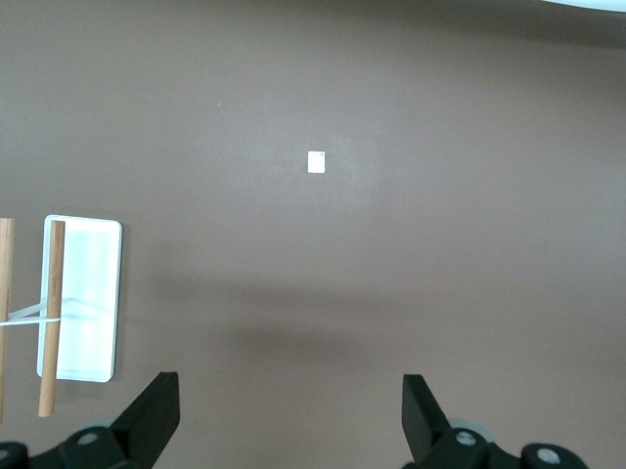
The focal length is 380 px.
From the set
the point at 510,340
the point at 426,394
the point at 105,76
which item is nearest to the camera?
the point at 426,394

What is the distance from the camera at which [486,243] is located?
1.866ft

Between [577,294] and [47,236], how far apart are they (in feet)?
2.618

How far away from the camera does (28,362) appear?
55.9cm

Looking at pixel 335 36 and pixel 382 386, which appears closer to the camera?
pixel 335 36

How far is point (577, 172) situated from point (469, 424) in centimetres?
42.0

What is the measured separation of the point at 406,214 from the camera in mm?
562

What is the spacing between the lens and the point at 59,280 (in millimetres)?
450

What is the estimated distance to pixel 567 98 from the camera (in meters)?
0.558

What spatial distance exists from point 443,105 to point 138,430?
0.561 metres

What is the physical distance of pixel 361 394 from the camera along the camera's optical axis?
0.578m

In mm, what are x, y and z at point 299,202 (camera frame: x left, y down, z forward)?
(24, -53, 555)

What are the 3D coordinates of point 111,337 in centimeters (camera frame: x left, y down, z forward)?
(30.3, 14.6, 55.5)

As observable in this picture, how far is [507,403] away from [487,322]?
0.133 meters

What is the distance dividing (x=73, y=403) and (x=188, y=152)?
1.355ft

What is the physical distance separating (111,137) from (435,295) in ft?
1.733

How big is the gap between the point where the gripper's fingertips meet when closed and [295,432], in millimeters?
477

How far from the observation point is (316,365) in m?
0.573

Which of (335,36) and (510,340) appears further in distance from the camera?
(510,340)

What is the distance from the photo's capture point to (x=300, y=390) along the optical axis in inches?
22.60

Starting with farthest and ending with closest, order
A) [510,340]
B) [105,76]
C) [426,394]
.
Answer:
[510,340] → [105,76] → [426,394]

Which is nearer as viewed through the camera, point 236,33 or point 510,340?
point 236,33

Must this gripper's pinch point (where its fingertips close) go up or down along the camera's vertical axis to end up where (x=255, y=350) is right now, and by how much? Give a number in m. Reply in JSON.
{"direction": "down", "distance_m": 0.105}

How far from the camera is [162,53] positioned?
53.5cm

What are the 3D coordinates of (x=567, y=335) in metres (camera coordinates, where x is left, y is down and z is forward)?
(-0.390, 0.151, 0.583)

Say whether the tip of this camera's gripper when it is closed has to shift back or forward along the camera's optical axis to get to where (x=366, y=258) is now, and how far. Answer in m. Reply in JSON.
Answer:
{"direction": "forward", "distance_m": 0.400}

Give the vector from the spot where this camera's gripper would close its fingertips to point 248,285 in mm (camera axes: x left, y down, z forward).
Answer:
(89, 8, 397)
